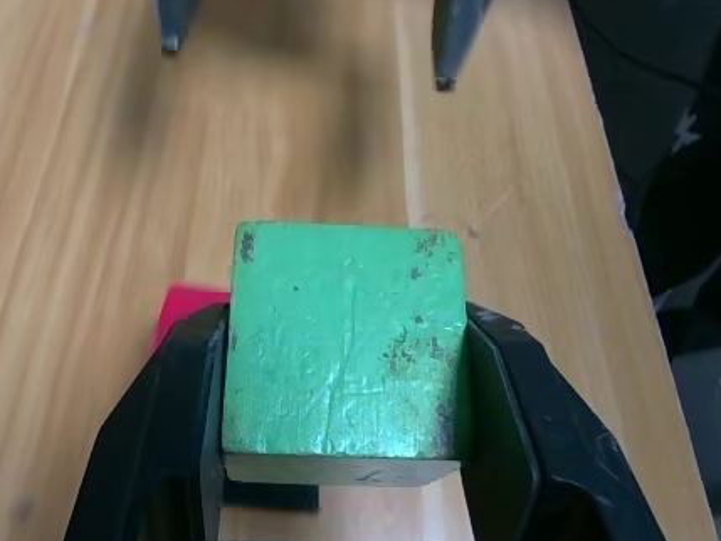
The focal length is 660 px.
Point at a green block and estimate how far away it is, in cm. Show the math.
Location: (347, 367)
Edges: (228, 350), (465, 358)
Size in pixels = sqrt((465 - 228)**2 + (358 - 350)**2) = 237 px
Real size ~ 3.7 cm
Distance from the camera = focal length * real size / size in pixels = 660 * 3.7 / 237 = 10.3 cm
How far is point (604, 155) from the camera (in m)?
0.277
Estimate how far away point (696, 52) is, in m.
1.393
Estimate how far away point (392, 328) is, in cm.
10.4
